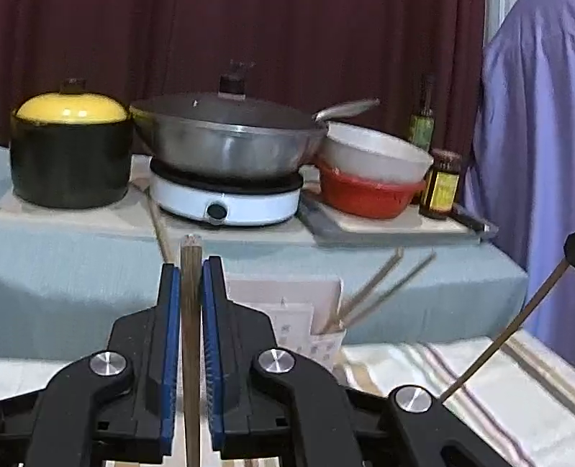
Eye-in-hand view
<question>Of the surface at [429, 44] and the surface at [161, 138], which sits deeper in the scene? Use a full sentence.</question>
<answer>From the camera's viewpoint, the farther of the surface at [429, 44] and the surface at [161, 138] is the surface at [429, 44].</answer>
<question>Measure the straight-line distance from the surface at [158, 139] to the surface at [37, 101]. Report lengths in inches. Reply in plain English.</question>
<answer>Straight-line distance, the surface at [158, 139] to the surface at [37, 101]: 8.6 inches.</answer>
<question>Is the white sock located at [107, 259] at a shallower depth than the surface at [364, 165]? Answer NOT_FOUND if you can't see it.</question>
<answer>NOT_FOUND</answer>
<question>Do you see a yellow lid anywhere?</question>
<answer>Yes</answer>
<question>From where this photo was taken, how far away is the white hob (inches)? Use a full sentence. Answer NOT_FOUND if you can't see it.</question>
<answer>The estimated depth of the white hob from the camera is 24.4 inches.</answer>
